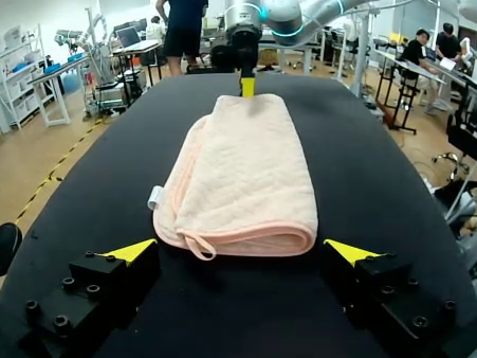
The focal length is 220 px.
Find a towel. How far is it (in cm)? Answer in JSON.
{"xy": [239, 198], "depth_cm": 25.6}
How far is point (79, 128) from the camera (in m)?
2.12
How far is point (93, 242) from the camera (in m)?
0.23
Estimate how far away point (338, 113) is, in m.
0.51
